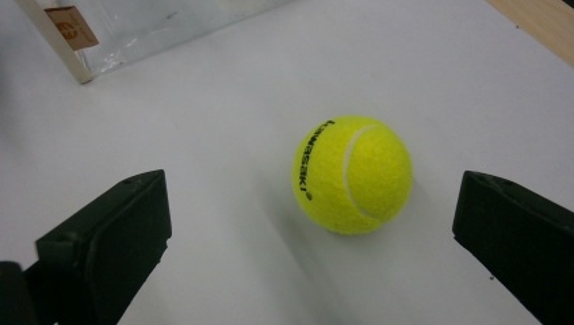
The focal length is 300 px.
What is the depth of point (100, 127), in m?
0.217
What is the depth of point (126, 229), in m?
0.067
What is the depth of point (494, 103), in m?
0.227
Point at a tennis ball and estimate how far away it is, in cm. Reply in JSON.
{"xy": [351, 164], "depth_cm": 13.7}
